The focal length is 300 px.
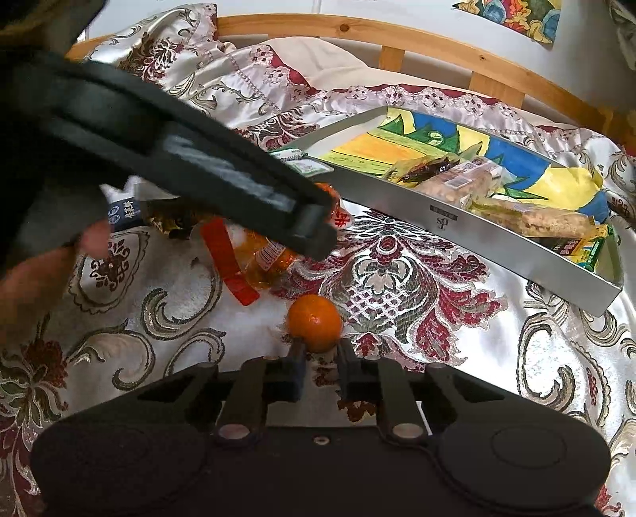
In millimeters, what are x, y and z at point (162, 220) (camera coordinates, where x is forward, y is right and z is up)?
(195, -118, 40)

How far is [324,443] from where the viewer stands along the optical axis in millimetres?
54

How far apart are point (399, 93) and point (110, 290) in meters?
0.498

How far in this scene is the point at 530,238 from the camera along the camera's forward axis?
18.4cm

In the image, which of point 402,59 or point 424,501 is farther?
point 402,59

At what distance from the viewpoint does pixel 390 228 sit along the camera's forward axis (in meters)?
0.234

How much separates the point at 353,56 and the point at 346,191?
41.4 cm

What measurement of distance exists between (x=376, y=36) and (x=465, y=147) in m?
0.324

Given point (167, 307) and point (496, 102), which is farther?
point (496, 102)

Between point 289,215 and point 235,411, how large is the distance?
1.90 inches

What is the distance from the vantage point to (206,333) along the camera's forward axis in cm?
16.2

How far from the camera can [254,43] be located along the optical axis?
521mm

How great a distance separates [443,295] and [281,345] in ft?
0.349

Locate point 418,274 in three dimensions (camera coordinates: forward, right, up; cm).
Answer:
(19.0, 6.4, 0.0)

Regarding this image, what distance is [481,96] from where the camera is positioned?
40.3 cm

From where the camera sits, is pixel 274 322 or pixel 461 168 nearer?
pixel 274 322

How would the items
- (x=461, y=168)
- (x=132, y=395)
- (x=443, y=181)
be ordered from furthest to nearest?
(x=461, y=168) > (x=443, y=181) > (x=132, y=395)

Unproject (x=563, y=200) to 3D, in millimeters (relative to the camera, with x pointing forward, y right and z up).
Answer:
(282, 314, 95)

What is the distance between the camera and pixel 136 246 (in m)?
0.192

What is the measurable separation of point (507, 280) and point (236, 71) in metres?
0.534

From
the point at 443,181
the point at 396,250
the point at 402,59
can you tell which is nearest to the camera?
the point at 396,250

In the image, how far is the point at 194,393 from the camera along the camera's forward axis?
70mm

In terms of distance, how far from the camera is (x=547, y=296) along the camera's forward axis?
7.28 inches
